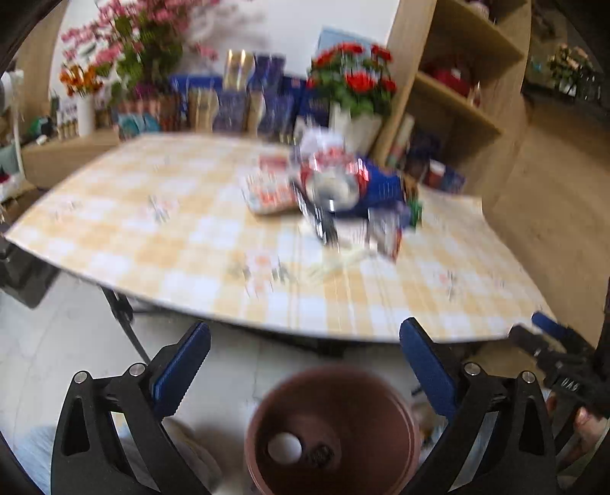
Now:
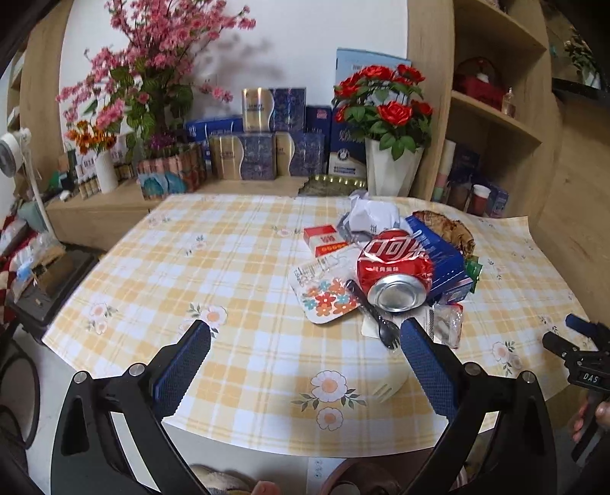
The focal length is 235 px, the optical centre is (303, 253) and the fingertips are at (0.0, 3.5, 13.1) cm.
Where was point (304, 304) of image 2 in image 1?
[249, 199]
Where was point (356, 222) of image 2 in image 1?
[306, 148]
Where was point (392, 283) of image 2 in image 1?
[329, 177]
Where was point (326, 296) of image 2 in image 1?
[270, 197]
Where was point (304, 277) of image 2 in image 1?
[253, 183]
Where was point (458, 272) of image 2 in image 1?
[394, 190]
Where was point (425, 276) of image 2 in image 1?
[359, 180]
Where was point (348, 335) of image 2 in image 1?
[286, 231]
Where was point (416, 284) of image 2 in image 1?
[350, 182]
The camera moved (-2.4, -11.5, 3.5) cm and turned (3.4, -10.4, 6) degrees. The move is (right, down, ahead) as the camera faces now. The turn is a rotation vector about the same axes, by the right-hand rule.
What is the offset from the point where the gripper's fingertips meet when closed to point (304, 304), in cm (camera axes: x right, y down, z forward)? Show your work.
Match in image 1: (249, 199)
Lens distortion: small
With the camera's turn undone = (249, 199) rotated by (-3.4, 10.4, -6) degrees = (288, 218)
Disparity in y = 218 - 304 = -86 px
Pixels from centre = 218 - 253 = -35 px
Depth = (focal length * move down - pixels from centre * move ahead) / disparity = (235 * (-11.5) - (-35) * 3.5) / (-86) = (-2702.5 - (-122.5)) / (-86) = -2580 / (-86) = 30.0 cm
Right of the camera = (x - centre x) * depth / focal length = (304 - 303) * 30.0 / 235 = 0.1 cm
Down from the camera = (y - centre y) * depth / focal length = (304 - 253) * 30.0 / 235 = 6.5 cm
Offset = (right, down, depth) - fingertips = (0.1, 6.5, 30.0) - (0.0, 3.5, 13.1) = (0.1, 3.0, 16.9) cm
Between the fingers? no
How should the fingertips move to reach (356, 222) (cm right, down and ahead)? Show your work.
Match in image 1: (306, 148)
Lens distortion: too large to triangulate
Depth ≈ 35.0 cm
Right of the camera ≈ 8.1 cm
Down from the camera ≈ -4.7 cm
Offset = (right, down, depth) - fingertips = (8.1, -4.7, 35.0) - (0.0, 3.5, 13.1) = (8.1, -8.2, 21.9) cm
Between the fingers? no
